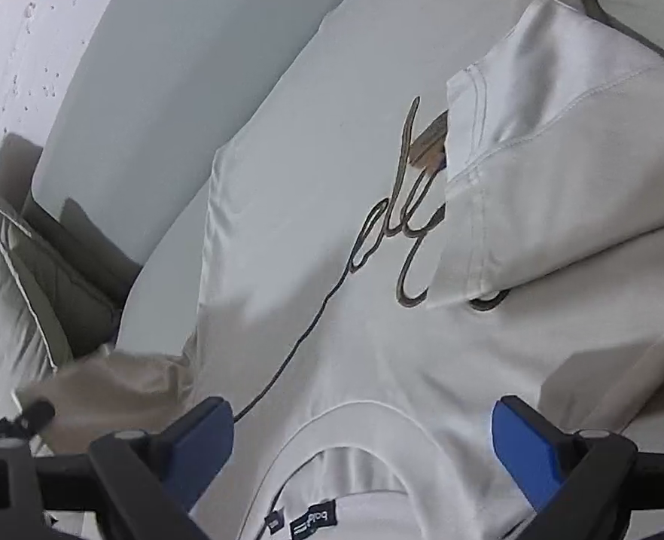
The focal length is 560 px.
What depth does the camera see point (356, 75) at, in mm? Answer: Depth: 427 millimetres.
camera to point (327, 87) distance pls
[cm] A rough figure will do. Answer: Roughly 47 centimetres.
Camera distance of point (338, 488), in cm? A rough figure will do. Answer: Close to 21 centimetres.
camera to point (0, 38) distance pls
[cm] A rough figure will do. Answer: I'd estimate 74 centimetres.
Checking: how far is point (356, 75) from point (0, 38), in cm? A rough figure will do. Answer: Close to 69 centimetres.
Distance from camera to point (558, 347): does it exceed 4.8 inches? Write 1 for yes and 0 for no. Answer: 1
